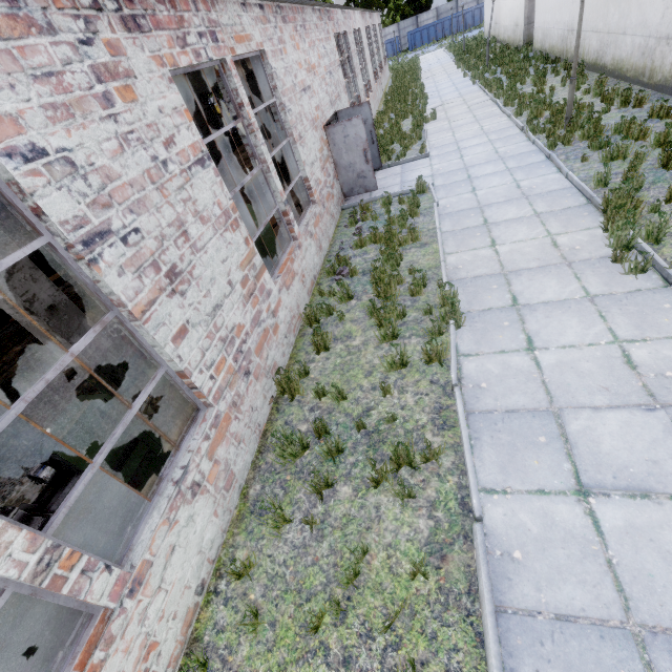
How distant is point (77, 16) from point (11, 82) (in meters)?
1.14

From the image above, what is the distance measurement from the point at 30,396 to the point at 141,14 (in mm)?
4186

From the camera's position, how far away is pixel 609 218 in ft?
19.5

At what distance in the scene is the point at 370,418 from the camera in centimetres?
469

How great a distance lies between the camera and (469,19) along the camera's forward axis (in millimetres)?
46188

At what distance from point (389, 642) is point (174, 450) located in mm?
2808

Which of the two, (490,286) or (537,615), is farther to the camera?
(490,286)

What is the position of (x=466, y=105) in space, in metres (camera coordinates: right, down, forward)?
(6.29, -11.09, 16.17)

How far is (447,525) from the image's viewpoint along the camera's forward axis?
11.3 feet

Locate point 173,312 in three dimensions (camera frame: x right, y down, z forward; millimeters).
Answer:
(-1777, -259, 3680)

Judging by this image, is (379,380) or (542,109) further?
(542,109)

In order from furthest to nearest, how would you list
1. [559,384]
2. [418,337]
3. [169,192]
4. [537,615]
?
[418,337], [559,384], [169,192], [537,615]

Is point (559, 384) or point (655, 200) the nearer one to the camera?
point (559, 384)

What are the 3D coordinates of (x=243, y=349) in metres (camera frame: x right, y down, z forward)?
(-1.34, 0.19, 4.84)

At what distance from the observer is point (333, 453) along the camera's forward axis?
4.38 meters

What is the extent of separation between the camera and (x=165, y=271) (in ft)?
11.9

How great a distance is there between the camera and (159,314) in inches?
137

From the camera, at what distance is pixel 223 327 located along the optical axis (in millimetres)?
4461

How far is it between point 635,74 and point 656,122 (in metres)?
4.33

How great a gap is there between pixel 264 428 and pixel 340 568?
7.36ft

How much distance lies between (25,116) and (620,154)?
10.8m

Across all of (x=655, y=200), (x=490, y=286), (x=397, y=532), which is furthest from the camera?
(x=655, y=200)

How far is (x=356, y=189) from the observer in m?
11.1
